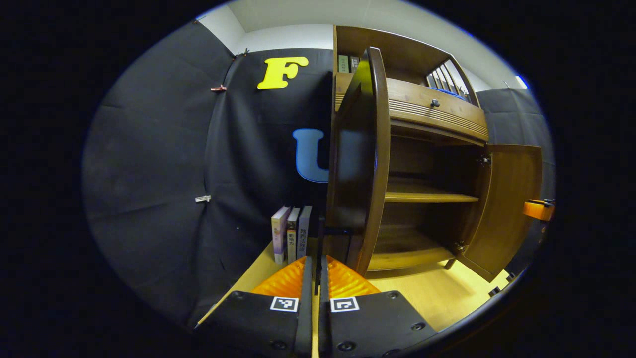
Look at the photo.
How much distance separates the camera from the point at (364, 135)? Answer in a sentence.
Seen from the camera, the point at (364, 135) lies at a depth of 128 mm.
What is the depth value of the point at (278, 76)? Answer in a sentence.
The distance from the camera to the point at (278, 76) is 756 mm.
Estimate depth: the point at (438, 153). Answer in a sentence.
From where the picture was taken, the point at (438, 153) is about 685 mm away.
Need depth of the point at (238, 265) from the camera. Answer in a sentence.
In this image, the depth of the point at (238, 265) is roughly 922 mm.
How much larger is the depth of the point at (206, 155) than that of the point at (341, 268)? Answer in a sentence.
How much farther the point at (206, 155) is than the point at (341, 268) from the camera: 633 mm.
